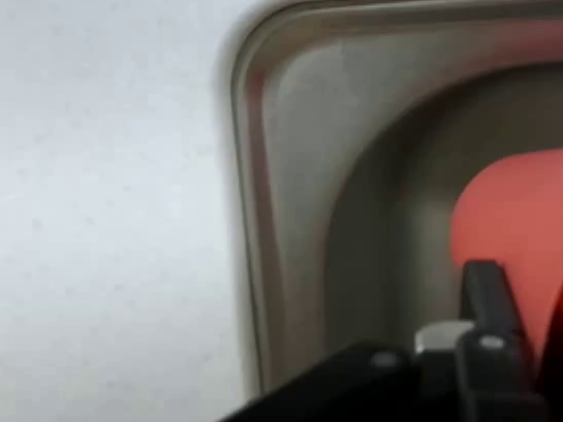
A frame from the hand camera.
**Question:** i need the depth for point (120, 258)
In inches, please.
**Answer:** About 14.0 in

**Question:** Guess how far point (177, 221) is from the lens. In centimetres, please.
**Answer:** About 34.1 cm

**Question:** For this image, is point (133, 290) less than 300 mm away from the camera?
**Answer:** No

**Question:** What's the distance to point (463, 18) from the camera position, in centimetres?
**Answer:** About 29.2 cm

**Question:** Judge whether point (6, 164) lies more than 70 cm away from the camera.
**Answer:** No

